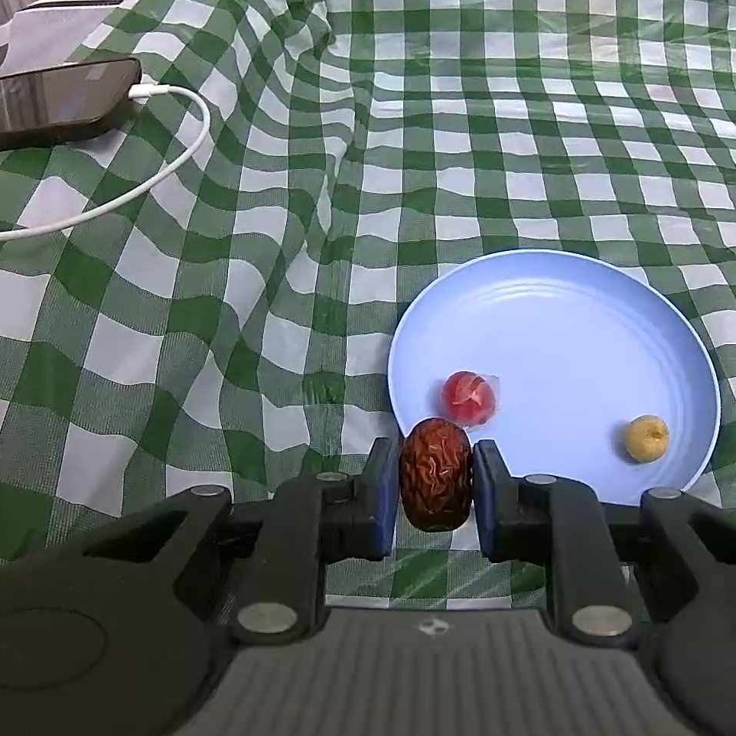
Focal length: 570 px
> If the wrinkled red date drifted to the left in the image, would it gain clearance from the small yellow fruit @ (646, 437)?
Yes.
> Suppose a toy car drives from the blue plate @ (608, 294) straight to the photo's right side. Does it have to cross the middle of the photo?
No.
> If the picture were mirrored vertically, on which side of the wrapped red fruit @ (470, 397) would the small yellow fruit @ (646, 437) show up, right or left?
Right.
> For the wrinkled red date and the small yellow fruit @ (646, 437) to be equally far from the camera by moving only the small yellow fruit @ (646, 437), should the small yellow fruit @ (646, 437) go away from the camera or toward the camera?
Toward the camera.
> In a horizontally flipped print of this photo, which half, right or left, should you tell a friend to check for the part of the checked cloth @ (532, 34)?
Left.
